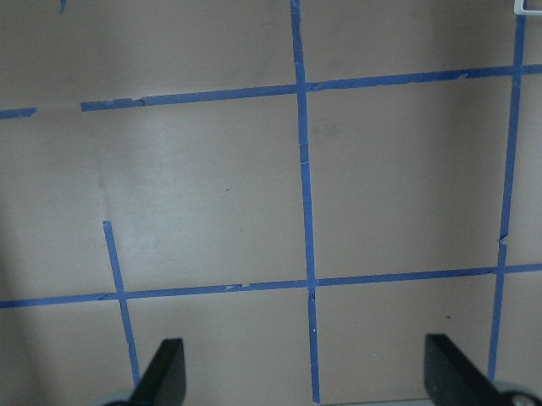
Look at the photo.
> How far from the camera would you say the spot at [48, 266] is, in inches?
19.8 inches
> Compute the norm of the vector from the spot at [386, 67] to the spot at [298, 140]. Use inches.
4.9 inches
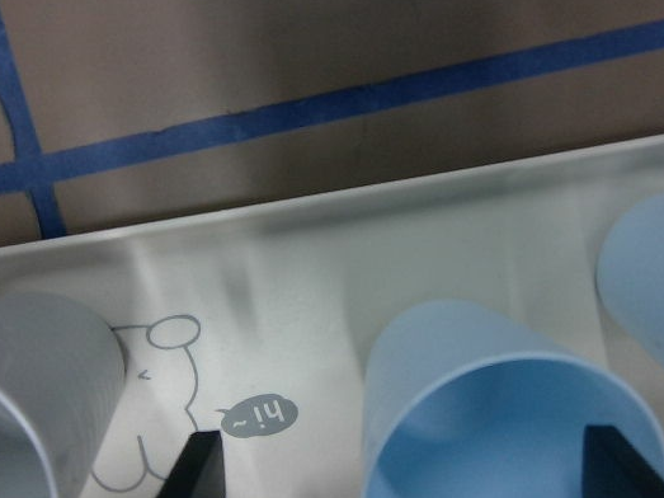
> How far from the camera would you say the spot at [382, 153] is, in inches?
8.2 inches
> Compute the norm of the vector from the spot at [279, 461] to the spot at [616, 88]. Use inches.
7.3 inches
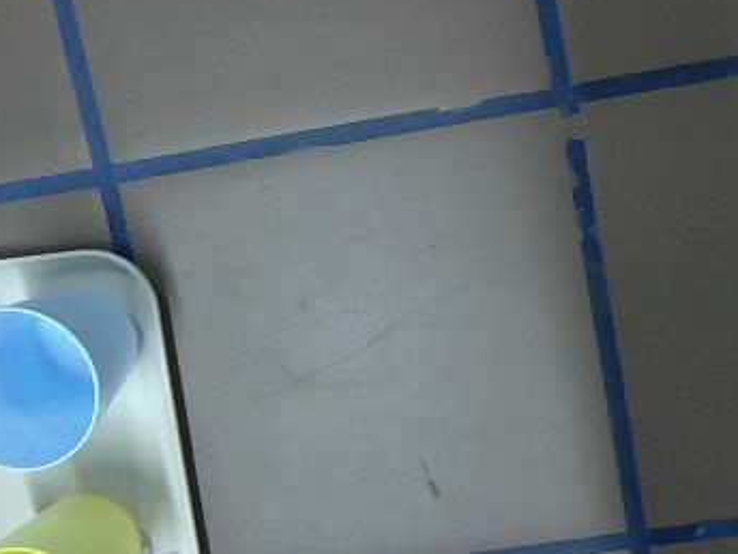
> How far from the camera would you say the spot at [700, 505] is, in inches?
20.7 inches
> Compute the norm of the vector from the spot at [204, 282] to the spot at [387, 273]. Use inches.
3.8 inches
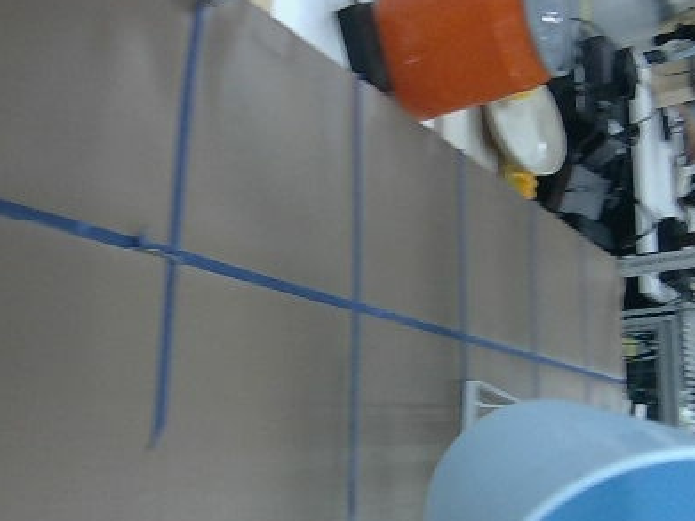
> How far from the camera would you say the spot at [249, 249] is, in inches?
26.7 inches
> Compute the norm of the vector from the spot at [495, 64] to the spot at [662, 264]. Use inches.
30.1 inches
